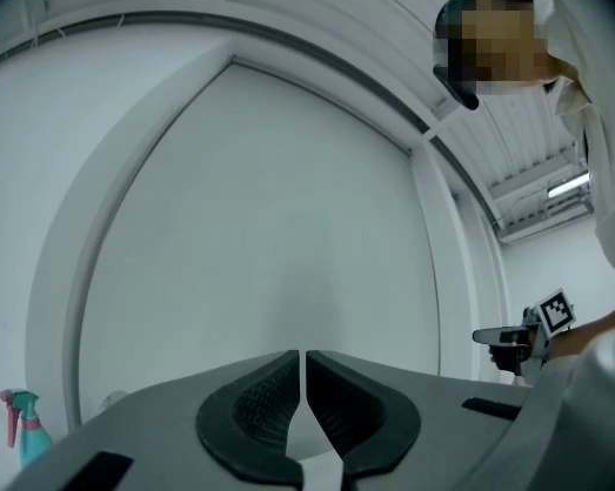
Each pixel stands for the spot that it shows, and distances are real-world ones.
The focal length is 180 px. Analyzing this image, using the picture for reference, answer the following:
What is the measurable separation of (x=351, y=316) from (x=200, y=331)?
45.4 centimetres

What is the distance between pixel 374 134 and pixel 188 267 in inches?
58.83

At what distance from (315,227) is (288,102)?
0.774 meters

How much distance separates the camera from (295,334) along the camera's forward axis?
449 millimetres

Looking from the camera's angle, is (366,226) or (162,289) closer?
(162,289)

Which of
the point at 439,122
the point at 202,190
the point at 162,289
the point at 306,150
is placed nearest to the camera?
the point at 162,289

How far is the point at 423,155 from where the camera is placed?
133.2cm

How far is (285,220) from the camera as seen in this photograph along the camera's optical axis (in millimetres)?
563

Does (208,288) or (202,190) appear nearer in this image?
(208,288)

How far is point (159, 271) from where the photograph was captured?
33.8 centimetres

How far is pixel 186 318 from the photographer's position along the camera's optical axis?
0.334 metres

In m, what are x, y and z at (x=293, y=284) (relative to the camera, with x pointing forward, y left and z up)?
(0.499, 0.040, -0.113)

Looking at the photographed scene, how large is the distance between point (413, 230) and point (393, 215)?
0.195 meters

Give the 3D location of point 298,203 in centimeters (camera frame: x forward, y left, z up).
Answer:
(61.3, 3.2, 14.6)

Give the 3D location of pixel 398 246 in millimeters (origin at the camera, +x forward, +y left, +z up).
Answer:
(837, -450, 3)

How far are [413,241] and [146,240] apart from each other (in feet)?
3.813

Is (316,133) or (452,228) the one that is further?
(452,228)

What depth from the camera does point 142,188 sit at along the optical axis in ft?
1.232

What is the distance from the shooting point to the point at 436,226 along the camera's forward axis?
1130 millimetres

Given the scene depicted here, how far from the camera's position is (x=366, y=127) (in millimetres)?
1216

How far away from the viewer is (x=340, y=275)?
0.595 m

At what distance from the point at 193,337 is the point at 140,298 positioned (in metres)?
0.153

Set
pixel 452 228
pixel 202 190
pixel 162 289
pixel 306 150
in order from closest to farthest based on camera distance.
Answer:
pixel 162 289 < pixel 202 190 < pixel 306 150 < pixel 452 228
